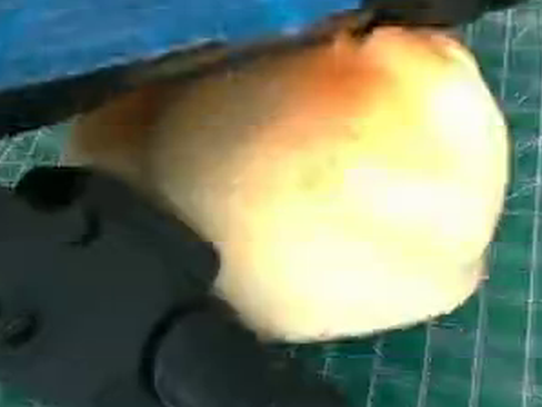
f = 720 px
**Question:** So how much further back is point [513, 57] than point [357, 366], then?
**Answer:** Along the depth axis, point [513, 57] lies beyond point [357, 366] by 31 millimeters.

**Question:** Estimate the distance from the camera to point [28, 155].
**Answer:** The depth of point [28, 155] is 185 millimeters.

**Question:** What's the camera depth reading for point [475, 33]?
**Answer:** Seen from the camera, point [475, 33] lies at a depth of 174 millimeters.

**Question:** How far is point [475, 33] away from point [513, 57]?
**Answer:** Point [475, 33] and point [513, 57] sit about 12 millimeters from each other.

**Question:** Range to point [502, 291]?
**Answer:** Measured from the camera, point [502, 291] is 139 millimeters away.

